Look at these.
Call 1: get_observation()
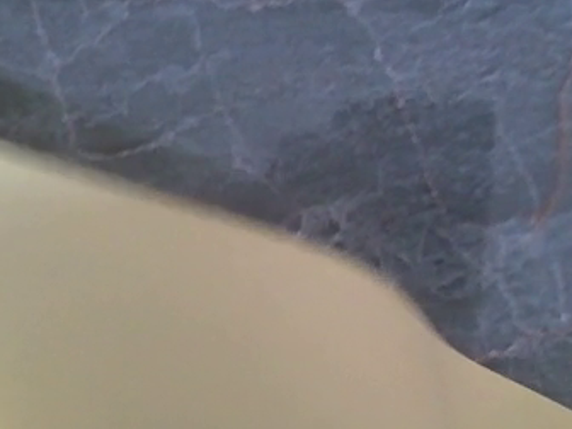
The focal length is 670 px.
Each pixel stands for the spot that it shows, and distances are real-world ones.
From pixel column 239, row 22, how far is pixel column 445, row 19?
Around 27 millimeters, point to point.

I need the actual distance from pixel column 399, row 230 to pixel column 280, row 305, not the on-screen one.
It's about 19 millimeters.

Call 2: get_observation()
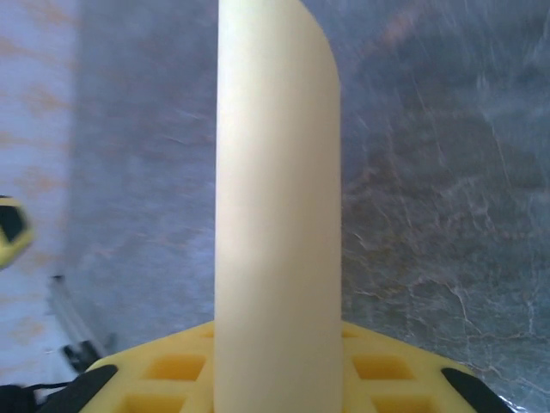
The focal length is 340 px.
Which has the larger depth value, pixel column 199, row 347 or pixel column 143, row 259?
Pixel column 143, row 259 lies farther out.

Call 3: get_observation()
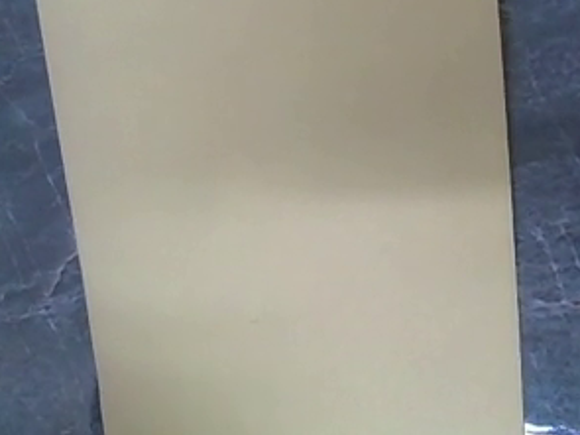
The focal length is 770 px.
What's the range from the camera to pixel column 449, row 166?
120 millimeters.

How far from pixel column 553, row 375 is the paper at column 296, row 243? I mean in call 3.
Looks like 50 millimeters.

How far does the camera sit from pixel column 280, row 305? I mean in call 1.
About 92 millimeters from the camera.

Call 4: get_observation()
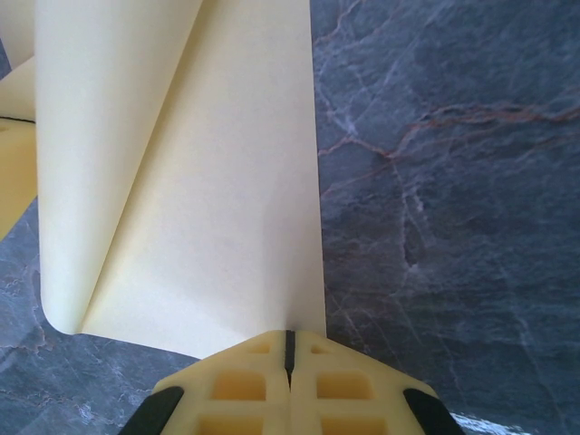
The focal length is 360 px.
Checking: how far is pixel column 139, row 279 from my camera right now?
I'd say 111 millimeters.

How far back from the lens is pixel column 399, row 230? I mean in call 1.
About 91 millimeters.

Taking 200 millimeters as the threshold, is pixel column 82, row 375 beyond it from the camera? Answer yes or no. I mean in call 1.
no

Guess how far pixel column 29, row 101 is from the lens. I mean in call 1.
Somewhere near 98 millimeters.

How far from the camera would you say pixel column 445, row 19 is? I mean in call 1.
Maybe 90 millimeters.

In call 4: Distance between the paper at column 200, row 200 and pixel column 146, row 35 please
About 37 millimeters, straight-line.

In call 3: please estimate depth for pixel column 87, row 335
Roughly 177 millimeters from the viewpoint.

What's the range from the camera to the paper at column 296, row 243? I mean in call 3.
It's 140 millimeters away.

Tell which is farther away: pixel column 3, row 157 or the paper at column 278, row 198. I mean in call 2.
Pixel column 3, row 157, I'd say.

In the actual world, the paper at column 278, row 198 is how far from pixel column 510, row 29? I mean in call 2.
About 142 millimeters apart.

